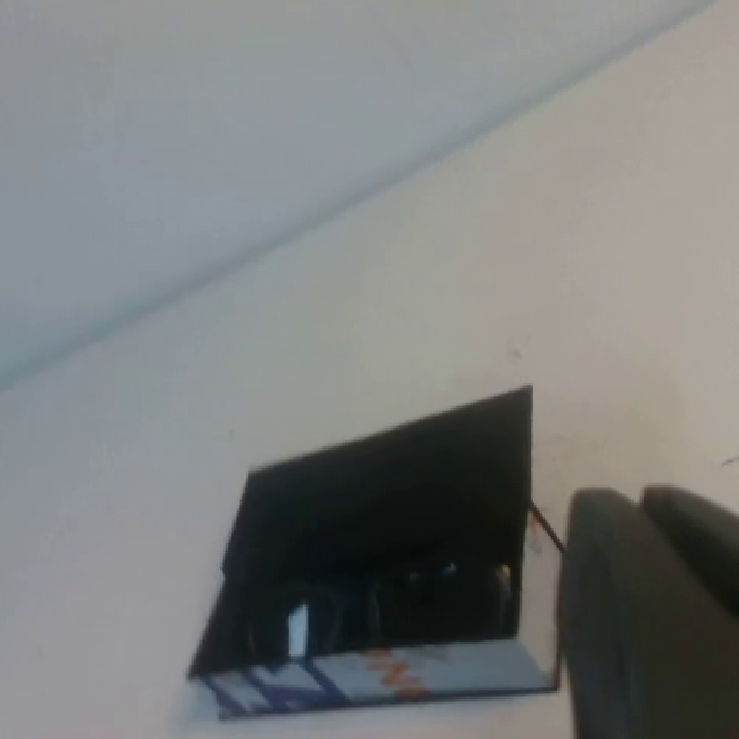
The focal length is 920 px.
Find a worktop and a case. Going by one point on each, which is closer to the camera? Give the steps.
Worktop: at (73, 510), depth: about 69.9 cm
Case: at (387, 493), depth: about 42.8 cm
Comparison: 42.8 < 69.9
Answer: case
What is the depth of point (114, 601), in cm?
57.6
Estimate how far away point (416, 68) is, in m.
0.725
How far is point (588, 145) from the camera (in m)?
0.638
